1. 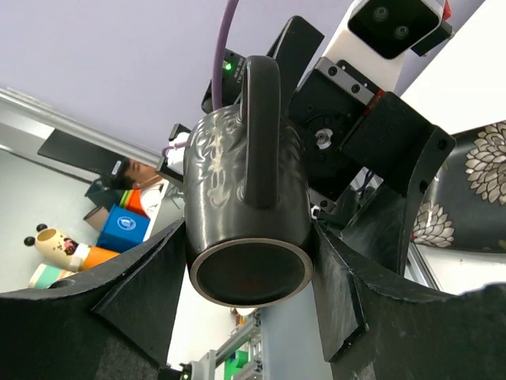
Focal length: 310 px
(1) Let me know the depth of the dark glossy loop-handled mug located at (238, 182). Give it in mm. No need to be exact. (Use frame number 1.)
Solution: 122 millimeters
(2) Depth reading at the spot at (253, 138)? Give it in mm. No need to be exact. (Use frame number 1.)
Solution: 115 millimeters
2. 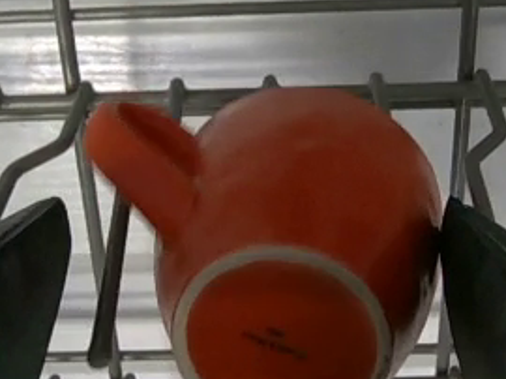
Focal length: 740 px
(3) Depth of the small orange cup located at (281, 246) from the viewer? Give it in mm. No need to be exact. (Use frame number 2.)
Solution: 117 millimeters
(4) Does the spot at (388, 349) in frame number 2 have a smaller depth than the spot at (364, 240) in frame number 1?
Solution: yep
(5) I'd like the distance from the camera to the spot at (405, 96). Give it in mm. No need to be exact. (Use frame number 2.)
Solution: 203 millimeters
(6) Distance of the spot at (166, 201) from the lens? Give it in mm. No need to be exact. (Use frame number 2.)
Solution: 132 millimeters
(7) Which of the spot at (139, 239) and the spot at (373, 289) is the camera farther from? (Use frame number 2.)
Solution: the spot at (139, 239)
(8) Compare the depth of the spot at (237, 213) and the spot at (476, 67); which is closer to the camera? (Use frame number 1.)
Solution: the spot at (237, 213)
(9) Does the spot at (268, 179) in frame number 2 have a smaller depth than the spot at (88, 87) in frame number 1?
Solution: yep
